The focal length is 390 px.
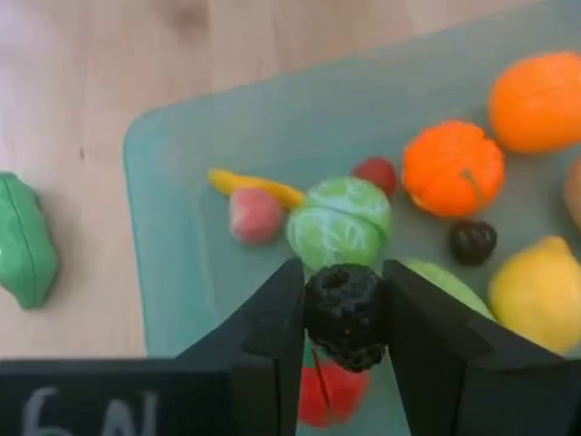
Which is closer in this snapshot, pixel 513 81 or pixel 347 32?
pixel 513 81

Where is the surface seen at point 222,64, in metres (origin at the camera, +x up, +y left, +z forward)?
(0.108, 0.048, 0.276)

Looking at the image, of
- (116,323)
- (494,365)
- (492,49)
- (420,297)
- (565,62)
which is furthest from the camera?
(492,49)

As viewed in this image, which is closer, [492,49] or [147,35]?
[492,49]

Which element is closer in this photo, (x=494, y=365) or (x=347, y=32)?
(x=494, y=365)

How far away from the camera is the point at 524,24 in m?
0.256

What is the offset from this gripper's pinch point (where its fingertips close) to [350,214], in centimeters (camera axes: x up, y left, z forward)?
(1.9, -1.3, 7.9)

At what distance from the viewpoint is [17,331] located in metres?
0.239

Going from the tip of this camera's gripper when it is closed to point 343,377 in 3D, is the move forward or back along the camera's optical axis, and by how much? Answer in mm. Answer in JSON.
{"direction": "forward", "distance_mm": 59}

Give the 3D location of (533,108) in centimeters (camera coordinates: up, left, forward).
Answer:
(5.4, -12.0, 18.6)

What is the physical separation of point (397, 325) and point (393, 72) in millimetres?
215

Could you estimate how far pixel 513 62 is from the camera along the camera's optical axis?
24.9cm

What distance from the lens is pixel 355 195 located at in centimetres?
19.1

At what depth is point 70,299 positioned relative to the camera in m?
0.240

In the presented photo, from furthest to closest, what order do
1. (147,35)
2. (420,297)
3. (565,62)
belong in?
(147,35), (565,62), (420,297)

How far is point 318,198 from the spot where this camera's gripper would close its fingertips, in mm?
92

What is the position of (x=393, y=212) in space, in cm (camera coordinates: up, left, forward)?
(0.3, -6.1, 22.6)

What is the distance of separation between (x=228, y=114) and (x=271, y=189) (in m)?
0.075

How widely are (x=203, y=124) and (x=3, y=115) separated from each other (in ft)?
0.495

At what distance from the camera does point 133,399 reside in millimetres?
36

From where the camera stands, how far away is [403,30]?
267mm

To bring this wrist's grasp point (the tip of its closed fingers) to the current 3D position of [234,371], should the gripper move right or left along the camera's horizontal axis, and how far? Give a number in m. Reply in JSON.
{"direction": "left", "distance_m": 0.022}

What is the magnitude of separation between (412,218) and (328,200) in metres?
0.061

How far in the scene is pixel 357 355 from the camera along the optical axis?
94 millimetres

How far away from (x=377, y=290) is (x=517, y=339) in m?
0.037

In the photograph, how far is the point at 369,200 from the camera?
190 mm
